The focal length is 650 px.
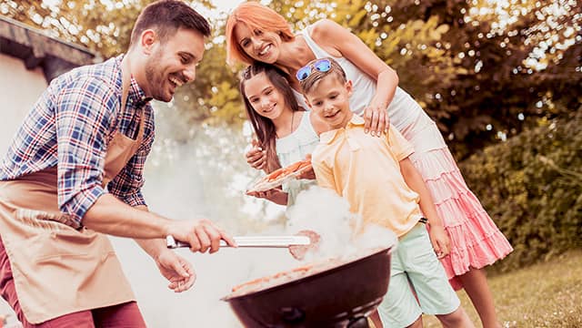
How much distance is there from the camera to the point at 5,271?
2135mm

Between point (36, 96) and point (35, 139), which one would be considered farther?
point (36, 96)

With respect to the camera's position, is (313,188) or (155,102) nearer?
(313,188)

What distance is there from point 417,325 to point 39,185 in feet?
5.03

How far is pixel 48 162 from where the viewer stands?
2.10m

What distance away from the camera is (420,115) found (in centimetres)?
311

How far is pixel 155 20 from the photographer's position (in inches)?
85.7

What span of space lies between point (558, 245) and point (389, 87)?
5.61m

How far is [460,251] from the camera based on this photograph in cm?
300

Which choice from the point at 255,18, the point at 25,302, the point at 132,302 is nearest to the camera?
the point at 25,302

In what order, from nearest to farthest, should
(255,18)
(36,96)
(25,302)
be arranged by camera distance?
(25,302) → (255,18) → (36,96)

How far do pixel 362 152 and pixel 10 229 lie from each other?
1345 mm

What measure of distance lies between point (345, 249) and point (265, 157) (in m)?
0.89

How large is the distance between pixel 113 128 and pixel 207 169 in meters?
8.76

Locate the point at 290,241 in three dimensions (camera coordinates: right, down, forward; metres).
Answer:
(0.00, 0.24, 1.97)

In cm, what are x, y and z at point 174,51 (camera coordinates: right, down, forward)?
(-39, -37, 215)

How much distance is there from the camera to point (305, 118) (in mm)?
3203

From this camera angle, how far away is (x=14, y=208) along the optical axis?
2.13 meters

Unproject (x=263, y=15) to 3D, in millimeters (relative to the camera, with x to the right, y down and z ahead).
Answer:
(-129, -689, 3000)

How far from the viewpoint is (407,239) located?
8.57 ft

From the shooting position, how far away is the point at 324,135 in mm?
2775

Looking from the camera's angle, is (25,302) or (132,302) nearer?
(25,302)

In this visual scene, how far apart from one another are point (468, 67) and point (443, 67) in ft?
2.26
